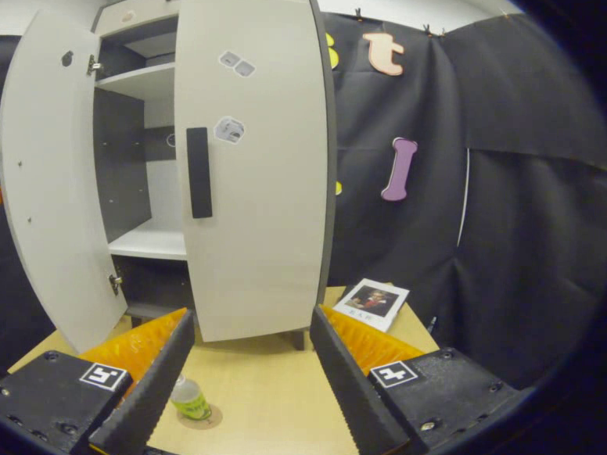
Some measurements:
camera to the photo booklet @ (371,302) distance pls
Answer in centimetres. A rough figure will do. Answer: 71 centimetres
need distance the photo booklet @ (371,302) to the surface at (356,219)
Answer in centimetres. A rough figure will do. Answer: 47 centimetres
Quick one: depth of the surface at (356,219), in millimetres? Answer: 1083 millimetres
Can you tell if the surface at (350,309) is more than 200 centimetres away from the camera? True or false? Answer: false
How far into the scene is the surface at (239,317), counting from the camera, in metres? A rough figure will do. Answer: 0.47 metres
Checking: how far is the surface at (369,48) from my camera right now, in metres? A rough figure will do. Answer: 0.82 metres
